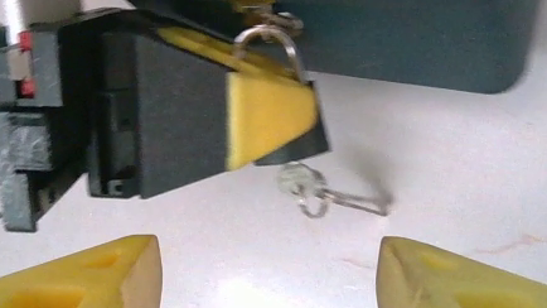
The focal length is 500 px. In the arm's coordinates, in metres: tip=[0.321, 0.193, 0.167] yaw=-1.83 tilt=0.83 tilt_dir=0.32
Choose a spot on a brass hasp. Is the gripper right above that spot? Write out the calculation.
Brass hasp: at (249, 3)
Where the gripper would land: (442, 218)
Gap right in the picture ~ -0.041 m
Gap up in the picture ~ 0.077 m
Picture right, in the arm's axes = (cos(yaw), sin(yaw)) = (cos(-1.83), sin(-1.83)) = (-0.256, -0.967)
Picture up, in the arm's axes = (-sin(yaw), cos(yaw)) = (0.967, -0.256)
Move = gap right * picture right + gap up * picture up = -0.041 * (-0.256, -0.967) + 0.077 * (0.967, -0.256) = (0.085, 0.020) m
Target = tip + move = (0.321, 0.193) + (0.085, 0.020) = (0.406, 0.213) m
Distance to move = sqrt(0.085**2 + 0.020**2) = 0.087 m
Lined up (within 0.02 m)? 0.087 >= 0.02, so no
